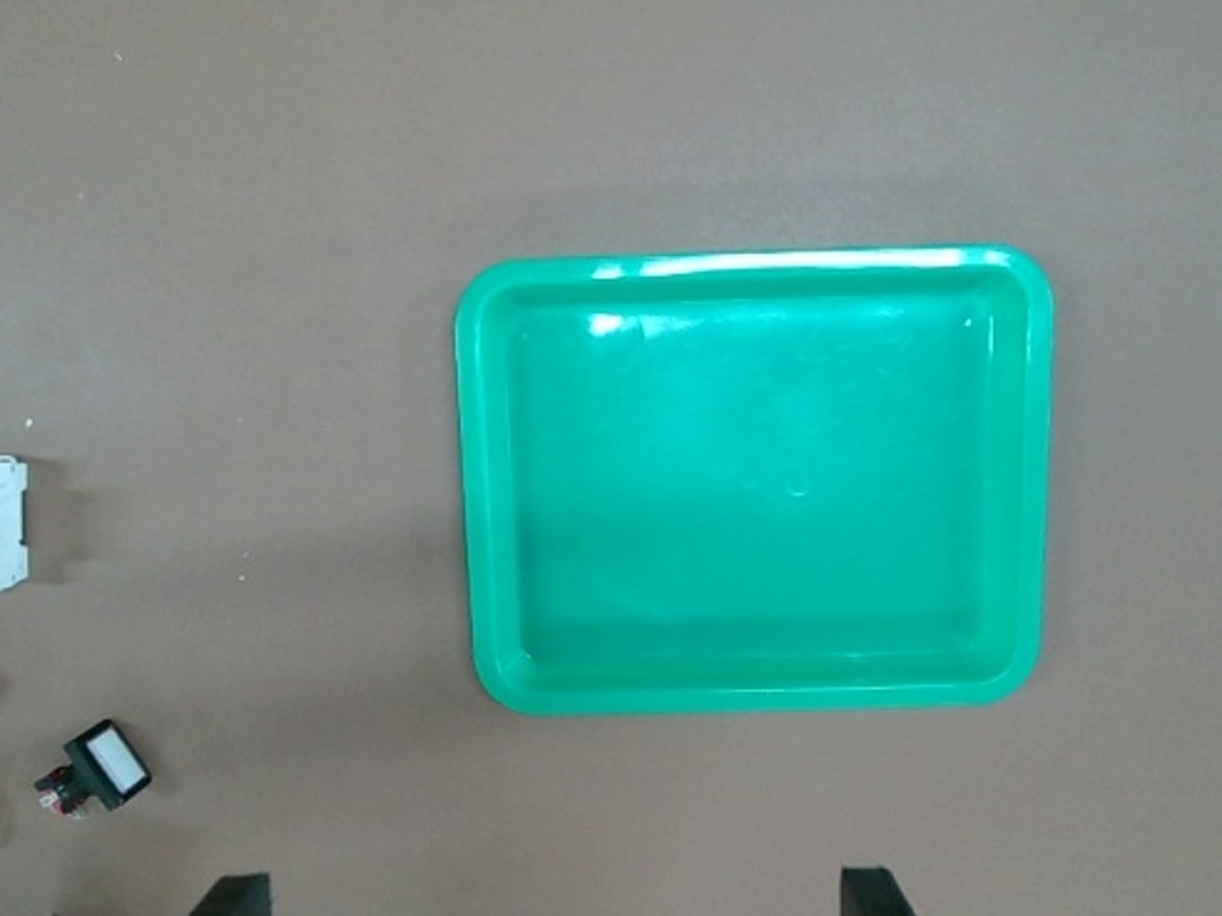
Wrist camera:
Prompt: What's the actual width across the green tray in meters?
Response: Something like 0.332 meters.

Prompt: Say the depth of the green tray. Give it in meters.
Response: Around 0.573 meters.

